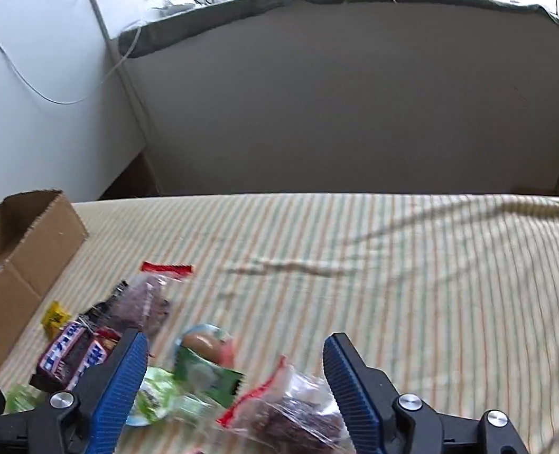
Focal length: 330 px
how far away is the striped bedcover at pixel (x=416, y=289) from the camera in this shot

21.7 cm

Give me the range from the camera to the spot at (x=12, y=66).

39.3 cm

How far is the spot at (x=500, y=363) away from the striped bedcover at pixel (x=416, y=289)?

8.3 cm

